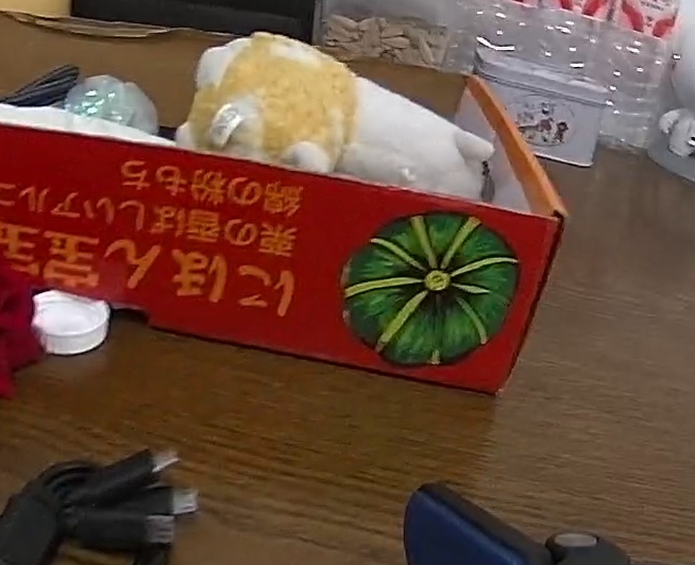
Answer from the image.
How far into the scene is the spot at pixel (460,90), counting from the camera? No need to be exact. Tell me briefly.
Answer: That's 46 centimetres.
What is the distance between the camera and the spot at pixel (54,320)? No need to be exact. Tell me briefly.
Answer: That's 26 centimetres.
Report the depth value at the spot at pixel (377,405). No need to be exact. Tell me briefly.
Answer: That's 27 centimetres.
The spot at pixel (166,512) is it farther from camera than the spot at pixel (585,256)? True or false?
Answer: False.
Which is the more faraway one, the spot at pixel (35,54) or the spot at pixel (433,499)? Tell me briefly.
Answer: The spot at pixel (35,54), by depth.
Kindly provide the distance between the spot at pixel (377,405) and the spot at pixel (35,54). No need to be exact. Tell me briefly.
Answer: About 33 centimetres.
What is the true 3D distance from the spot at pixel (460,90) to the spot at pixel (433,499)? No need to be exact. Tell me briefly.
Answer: Roughly 36 centimetres in a straight line.
